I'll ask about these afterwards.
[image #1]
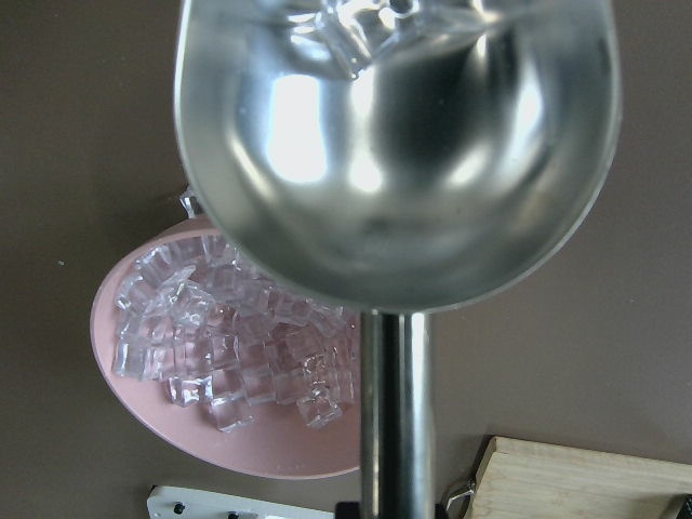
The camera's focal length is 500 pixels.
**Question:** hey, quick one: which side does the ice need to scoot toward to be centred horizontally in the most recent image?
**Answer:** Right.

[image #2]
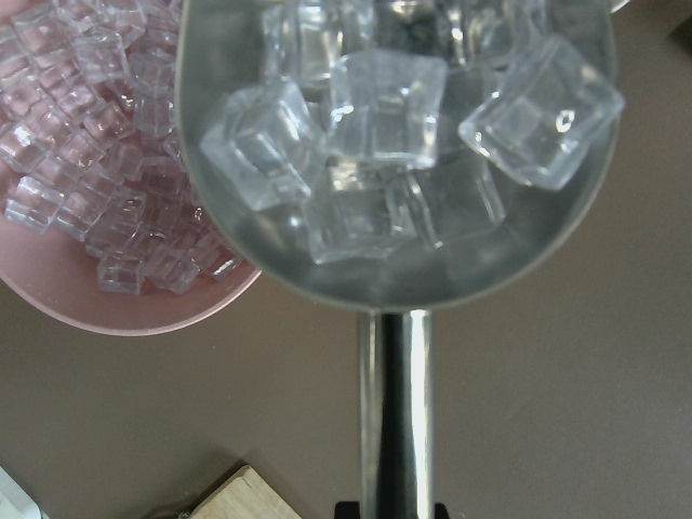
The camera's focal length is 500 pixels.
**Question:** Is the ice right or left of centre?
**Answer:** Right.

